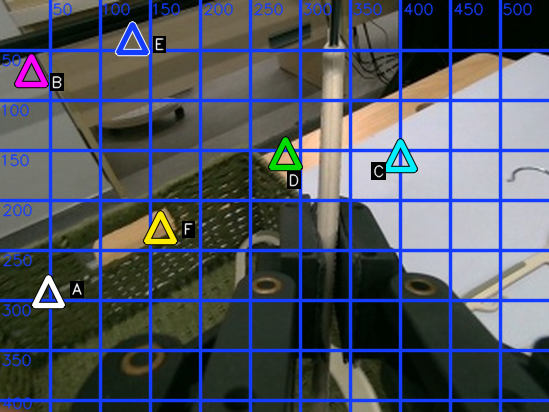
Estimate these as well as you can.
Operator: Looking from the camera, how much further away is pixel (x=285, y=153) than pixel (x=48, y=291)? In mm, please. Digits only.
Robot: 259
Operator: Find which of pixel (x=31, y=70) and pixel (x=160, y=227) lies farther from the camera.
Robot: pixel (x=31, y=70)
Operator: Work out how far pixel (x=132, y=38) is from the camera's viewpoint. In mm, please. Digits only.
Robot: 1257
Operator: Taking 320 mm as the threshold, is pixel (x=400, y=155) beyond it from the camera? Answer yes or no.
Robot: yes
